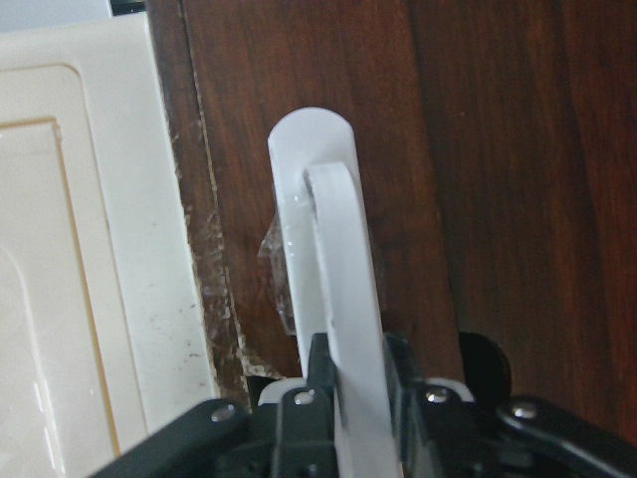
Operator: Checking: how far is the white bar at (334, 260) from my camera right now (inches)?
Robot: 5.2
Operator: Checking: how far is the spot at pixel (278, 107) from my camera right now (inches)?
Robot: 6.6
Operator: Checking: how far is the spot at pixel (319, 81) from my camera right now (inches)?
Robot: 6.7
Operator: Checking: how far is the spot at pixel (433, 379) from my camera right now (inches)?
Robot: 4.7
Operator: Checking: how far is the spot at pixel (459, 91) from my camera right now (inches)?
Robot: 7.0
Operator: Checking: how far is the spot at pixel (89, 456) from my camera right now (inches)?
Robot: 6.9
